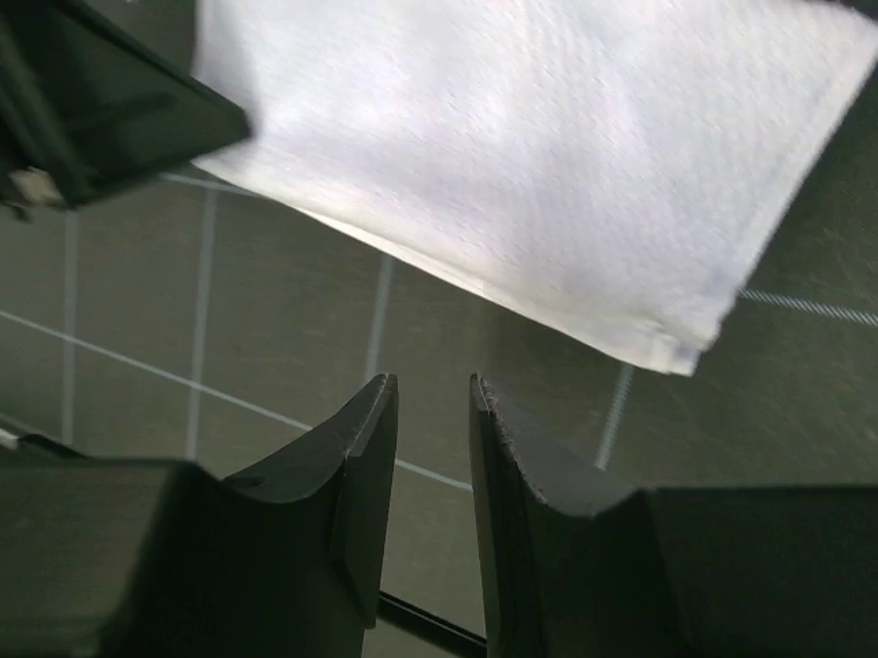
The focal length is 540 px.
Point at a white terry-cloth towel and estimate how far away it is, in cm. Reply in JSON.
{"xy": [593, 163], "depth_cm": 19.5}
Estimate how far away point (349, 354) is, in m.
0.252
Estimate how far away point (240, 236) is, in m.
0.267
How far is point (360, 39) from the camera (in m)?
0.221
